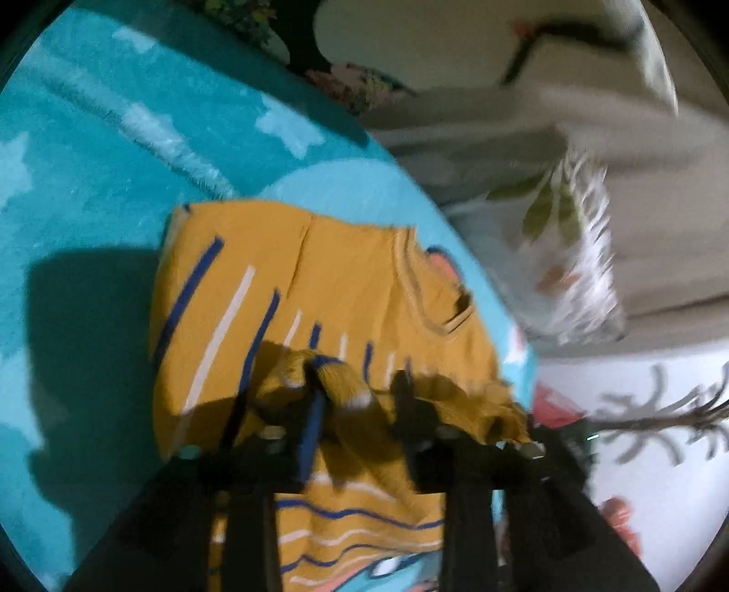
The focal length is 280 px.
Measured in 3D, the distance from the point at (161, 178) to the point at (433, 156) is twenty-five centimetres.
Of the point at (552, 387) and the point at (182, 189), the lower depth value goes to the point at (182, 189).
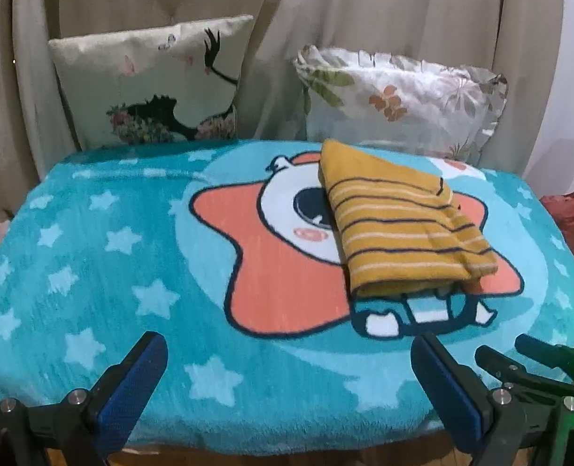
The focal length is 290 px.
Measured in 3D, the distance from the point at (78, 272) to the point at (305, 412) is thirty-two centimetres.
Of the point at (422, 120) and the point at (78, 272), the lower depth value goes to the point at (78, 272).
